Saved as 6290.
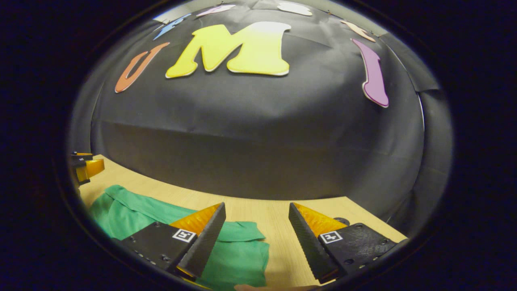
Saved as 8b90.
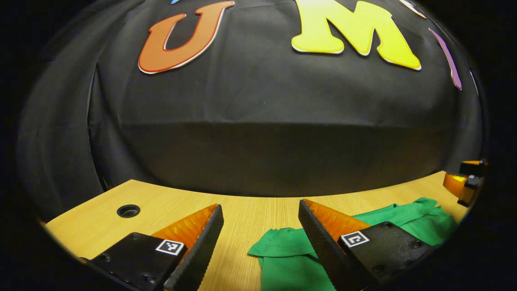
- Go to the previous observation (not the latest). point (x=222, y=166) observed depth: 11.2 in.
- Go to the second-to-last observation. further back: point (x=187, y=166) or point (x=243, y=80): Point (x=187, y=166).
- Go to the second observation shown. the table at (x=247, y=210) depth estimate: 9.9 in.
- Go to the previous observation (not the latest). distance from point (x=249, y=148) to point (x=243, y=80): 6.7 in.
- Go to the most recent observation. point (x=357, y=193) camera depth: 11.2 in.
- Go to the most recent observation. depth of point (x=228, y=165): 11.6 in.
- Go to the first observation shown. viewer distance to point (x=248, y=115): 9.8 in.
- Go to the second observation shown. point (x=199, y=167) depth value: 11.8 in.
